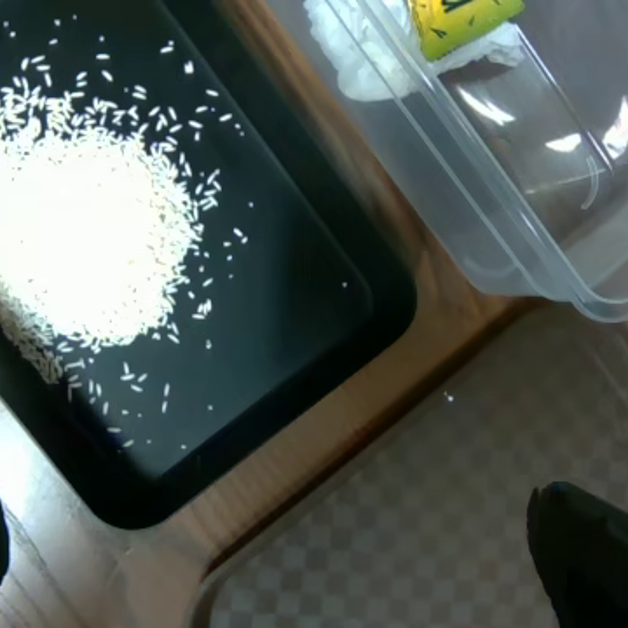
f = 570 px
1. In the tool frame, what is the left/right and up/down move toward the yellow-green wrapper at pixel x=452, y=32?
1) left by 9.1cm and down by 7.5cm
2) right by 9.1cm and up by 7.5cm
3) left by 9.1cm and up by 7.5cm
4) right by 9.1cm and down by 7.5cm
2) right by 9.1cm and up by 7.5cm
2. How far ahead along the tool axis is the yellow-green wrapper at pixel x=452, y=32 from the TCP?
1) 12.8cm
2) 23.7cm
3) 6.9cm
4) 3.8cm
2) 23.7cm
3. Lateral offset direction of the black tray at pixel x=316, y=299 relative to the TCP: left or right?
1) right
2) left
1) right
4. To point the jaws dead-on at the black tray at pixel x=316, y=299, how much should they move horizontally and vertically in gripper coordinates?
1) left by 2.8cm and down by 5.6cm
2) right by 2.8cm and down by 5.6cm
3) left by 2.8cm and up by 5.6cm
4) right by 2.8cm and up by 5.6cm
2) right by 2.8cm and down by 5.6cm
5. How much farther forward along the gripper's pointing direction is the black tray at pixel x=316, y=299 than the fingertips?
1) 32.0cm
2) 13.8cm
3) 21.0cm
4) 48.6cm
3) 21.0cm
